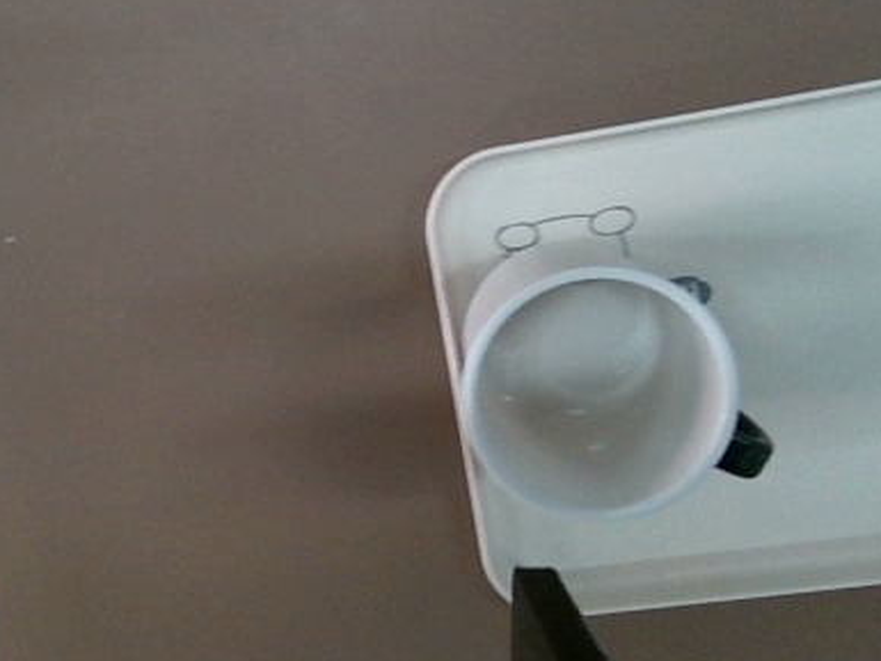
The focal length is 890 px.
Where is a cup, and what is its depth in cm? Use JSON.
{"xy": [602, 392], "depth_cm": 39.5}
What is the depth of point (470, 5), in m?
0.38
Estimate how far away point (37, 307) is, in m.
0.42
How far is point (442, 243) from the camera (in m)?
0.39
